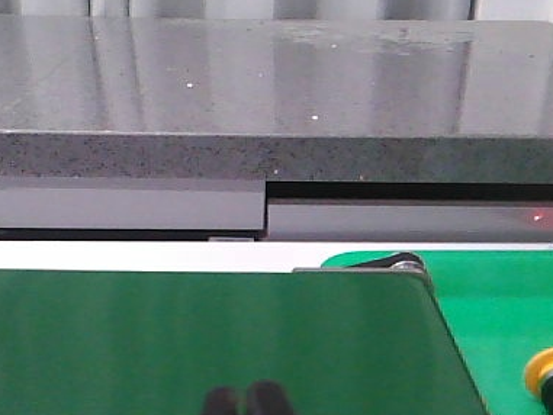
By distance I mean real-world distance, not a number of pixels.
Query: How far is point (x=189, y=315) away from point (x=398, y=150)?
Result: The real-world distance between point (x=189, y=315) and point (x=398, y=150) is approximately 26.9 centimetres.
Query: How far do you reckon point (x=457, y=301) is from point (x=275, y=319)?
Result: The direct distance between point (x=457, y=301) and point (x=275, y=319) works out to 19.9 centimetres.
Query: Which is more close to camera, point (x=398, y=150) or point (x=275, y=319)?
Result: Point (x=398, y=150) and point (x=275, y=319) differ in depth, and the closer of them is point (x=275, y=319).
Query: does point (x=189, y=315) exceed 10 centimetres in distance from the camera
Return a boolean.
Result: True
Query: What depth does the camera see point (x=31, y=129) at?
Result: Measured from the camera, point (x=31, y=129) is 55.5 centimetres away.
